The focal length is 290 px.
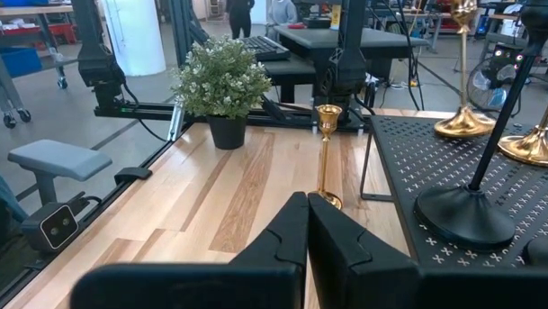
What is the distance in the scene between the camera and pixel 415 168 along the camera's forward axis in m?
0.300

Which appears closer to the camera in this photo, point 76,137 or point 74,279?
point 74,279

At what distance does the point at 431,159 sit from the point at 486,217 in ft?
0.379

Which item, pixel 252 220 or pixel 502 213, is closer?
pixel 502 213

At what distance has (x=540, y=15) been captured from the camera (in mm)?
156

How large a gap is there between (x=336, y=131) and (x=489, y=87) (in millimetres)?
3065

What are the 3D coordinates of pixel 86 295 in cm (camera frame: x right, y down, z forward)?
(-2.2, 1.7, 3.5)

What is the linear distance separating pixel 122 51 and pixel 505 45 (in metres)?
4.592

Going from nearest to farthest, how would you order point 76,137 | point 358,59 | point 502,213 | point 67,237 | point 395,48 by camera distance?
1. point 502,213
2. point 67,237
3. point 358,59
4. point 395,48
5. point 76,137

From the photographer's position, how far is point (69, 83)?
3.939 m

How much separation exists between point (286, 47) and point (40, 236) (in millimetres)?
1113

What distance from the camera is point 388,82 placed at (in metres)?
3.328

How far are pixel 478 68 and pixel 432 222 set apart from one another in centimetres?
369.8

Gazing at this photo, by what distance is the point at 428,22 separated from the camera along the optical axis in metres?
5.153

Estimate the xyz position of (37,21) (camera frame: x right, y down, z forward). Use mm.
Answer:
(-2728, -1535, 3396)

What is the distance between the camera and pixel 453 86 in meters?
3.371

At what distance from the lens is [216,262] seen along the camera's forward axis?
0.369 meters

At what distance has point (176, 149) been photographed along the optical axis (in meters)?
0.635

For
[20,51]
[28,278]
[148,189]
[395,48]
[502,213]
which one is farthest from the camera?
[20,51]

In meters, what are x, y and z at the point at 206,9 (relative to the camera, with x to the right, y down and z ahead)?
(-0.997, -2.141, 4.319)

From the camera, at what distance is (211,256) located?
1.239 feet

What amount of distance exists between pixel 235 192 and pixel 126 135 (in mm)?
2420
